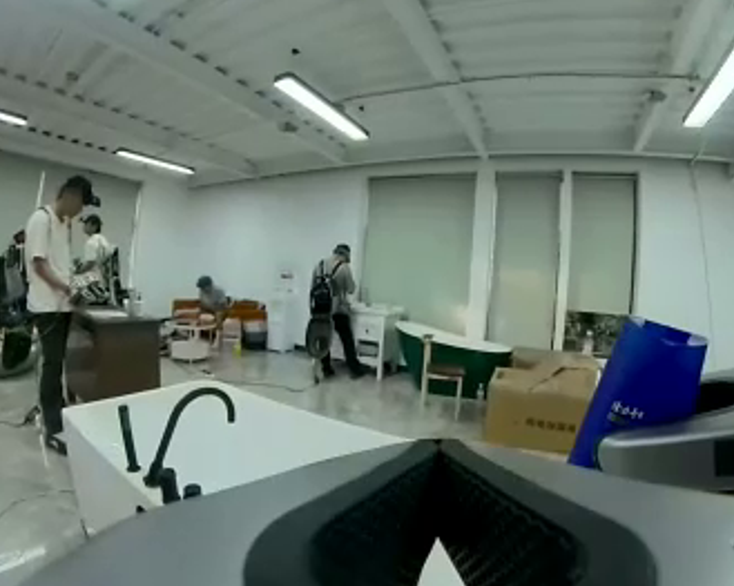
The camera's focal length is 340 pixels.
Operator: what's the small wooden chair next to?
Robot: The chair is next to the dark green bathtub with the white inside.
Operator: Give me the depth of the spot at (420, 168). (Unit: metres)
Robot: Roughly 4.23m from the viewpoint.
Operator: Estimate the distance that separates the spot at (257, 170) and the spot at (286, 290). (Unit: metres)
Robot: They're about 2.12m apart.
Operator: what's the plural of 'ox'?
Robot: The plural of 'ox' is 'oxen'.
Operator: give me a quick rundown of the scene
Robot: It's a bright room with white walls, strip lights on the ceiling and pale blinds over the windows. Several people are around desks and furniture towards the back and left. Closer to the camera there's a white tub with black fittings, and a cardboard box and a blue item are on the right.
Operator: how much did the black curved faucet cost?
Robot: Can't tell from a photo.
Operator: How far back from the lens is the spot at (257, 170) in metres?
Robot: 5.45m or so.
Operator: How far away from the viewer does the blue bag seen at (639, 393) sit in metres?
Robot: 0.14m from the camera.
